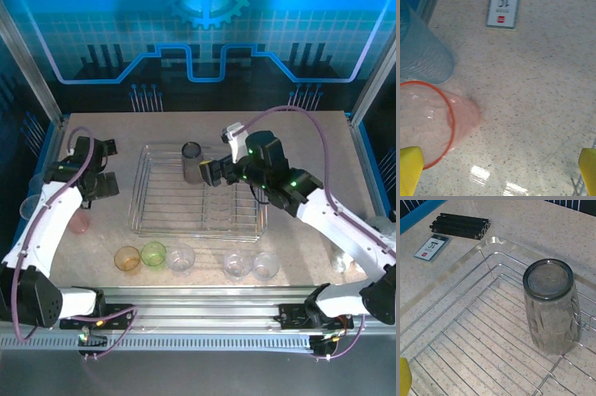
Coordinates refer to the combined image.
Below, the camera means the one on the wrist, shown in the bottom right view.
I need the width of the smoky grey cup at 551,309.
about 6.7 cm
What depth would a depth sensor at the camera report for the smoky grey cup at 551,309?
about 26.6 cm
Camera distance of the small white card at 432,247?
about 56.7 cm
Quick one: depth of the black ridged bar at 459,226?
about 59.7 cm
